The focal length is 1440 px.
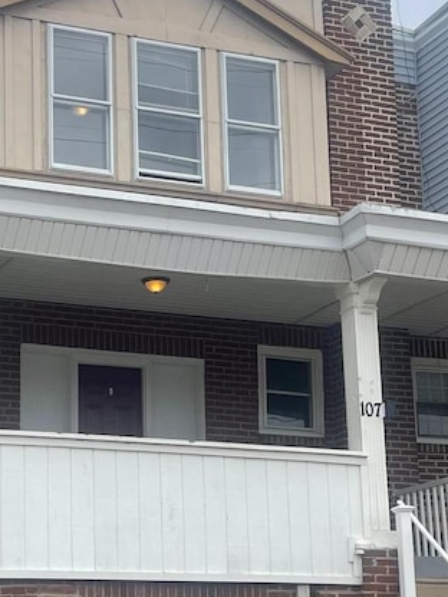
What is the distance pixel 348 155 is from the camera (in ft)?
50.3

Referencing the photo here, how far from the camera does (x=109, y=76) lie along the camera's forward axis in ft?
43.9

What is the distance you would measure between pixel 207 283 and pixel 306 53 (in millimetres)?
2811

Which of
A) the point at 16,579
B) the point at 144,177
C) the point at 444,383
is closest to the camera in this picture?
the point at 16,579

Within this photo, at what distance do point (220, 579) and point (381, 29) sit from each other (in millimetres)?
7225

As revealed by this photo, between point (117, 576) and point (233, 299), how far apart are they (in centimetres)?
350

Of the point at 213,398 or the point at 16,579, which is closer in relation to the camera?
the point at 16,579

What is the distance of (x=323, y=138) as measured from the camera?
1415cm

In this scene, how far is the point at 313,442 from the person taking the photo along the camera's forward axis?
14764 mm

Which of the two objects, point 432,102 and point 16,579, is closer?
point 16,579

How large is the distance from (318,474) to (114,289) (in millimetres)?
2608

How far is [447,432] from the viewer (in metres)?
15.6

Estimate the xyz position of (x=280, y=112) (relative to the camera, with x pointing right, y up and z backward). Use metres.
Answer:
(0.54, 1.79, -14.07)

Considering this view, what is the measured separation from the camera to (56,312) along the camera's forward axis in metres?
13.7

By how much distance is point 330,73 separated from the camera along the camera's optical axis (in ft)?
48.5

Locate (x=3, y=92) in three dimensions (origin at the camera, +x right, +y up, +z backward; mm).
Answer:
(-1951, 1821, -12818)

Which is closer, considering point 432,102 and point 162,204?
point 162,204

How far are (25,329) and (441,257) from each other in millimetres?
3907

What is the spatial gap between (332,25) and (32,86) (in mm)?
4179

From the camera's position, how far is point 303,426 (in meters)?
14.8

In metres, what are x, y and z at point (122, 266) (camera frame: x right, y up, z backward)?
(-0.85, 0.27, -12.09)

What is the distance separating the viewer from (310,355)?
14.9 meters

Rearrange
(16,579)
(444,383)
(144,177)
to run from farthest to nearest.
(444,383) → (144,177) → (16,579)
